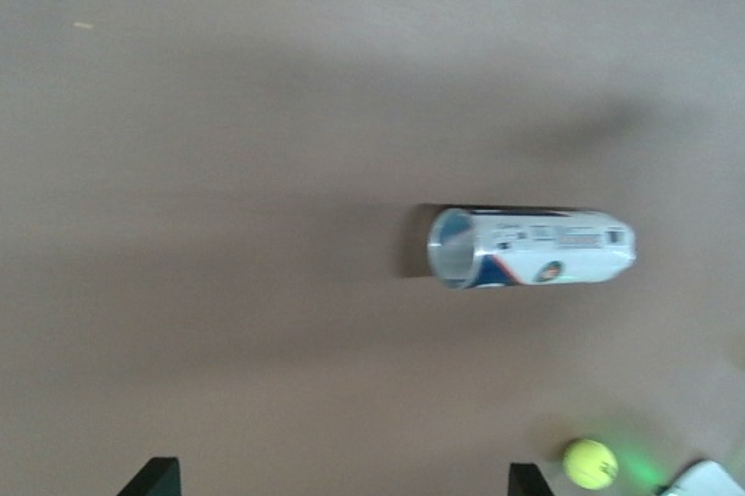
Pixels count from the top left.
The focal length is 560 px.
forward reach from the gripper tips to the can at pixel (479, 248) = 0.32 m
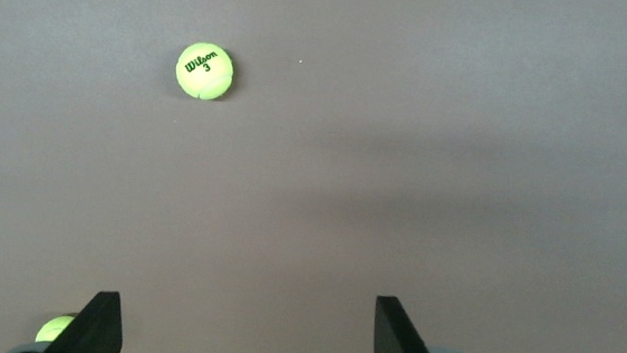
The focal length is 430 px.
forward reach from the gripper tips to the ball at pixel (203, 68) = 0.36 m
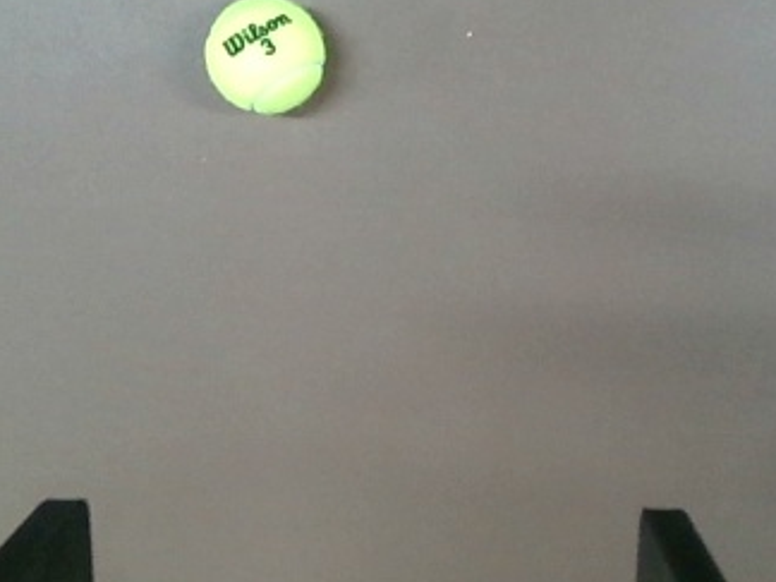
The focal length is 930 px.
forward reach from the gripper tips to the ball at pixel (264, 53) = 0.36 m
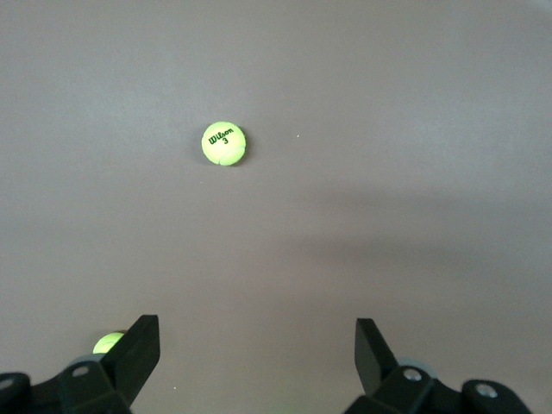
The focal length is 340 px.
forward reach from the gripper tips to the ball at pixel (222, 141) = 0.36 m
